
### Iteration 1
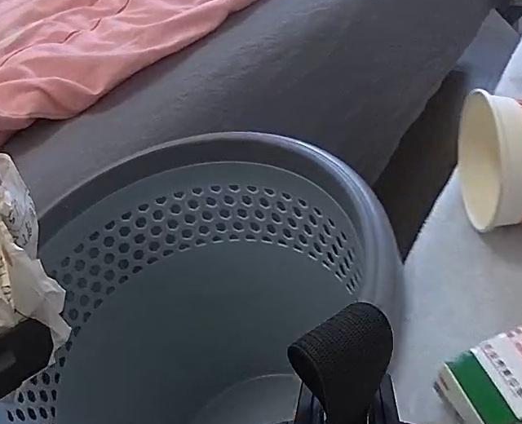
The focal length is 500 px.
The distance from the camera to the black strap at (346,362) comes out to 4 inches.
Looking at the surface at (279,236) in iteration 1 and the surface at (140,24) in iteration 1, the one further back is the surface at (140,24) in iteration 1.

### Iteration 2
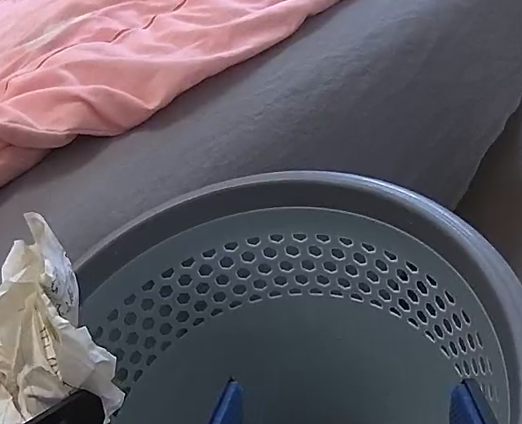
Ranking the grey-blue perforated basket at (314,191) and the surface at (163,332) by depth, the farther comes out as the surface at (163,332).
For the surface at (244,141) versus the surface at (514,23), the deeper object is the surface at (514,23).
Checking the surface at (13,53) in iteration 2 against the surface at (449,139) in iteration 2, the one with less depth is the surface at (13,53) in iteration 2.
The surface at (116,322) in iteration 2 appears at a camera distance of 12 inches.
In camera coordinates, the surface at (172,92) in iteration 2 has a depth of 14 inches.
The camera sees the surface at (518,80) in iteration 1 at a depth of 14 inches.
